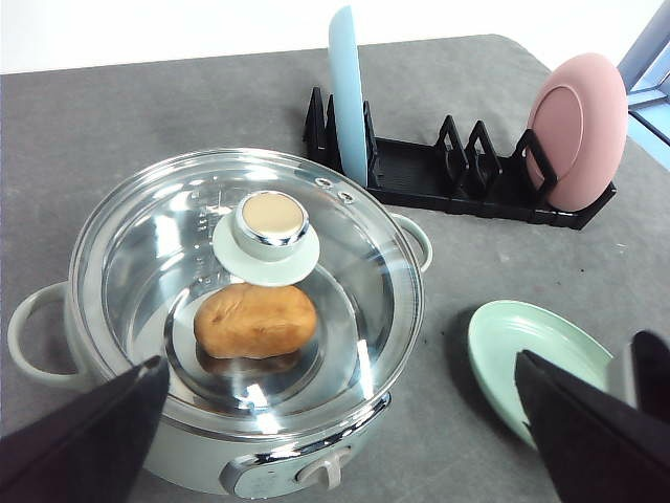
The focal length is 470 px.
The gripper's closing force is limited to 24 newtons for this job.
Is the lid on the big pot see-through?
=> Yes, the lid is clear, so you can see inside.
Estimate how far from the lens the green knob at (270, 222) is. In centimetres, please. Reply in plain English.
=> From the lens, the green knob at (270, 222) is about 29.5 cm away.
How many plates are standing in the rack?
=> Two plates.
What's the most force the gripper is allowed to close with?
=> 24 newtons.
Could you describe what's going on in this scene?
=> A large pot with a transparent lid sits on a dark grey surface, with a brown, bread-like item visible inside. Behind it is a black rack holding a blue plate and a pink plate, and a pale green dish lies on the surface to the right. Dark, blurry gripper parts show at the lower corners.
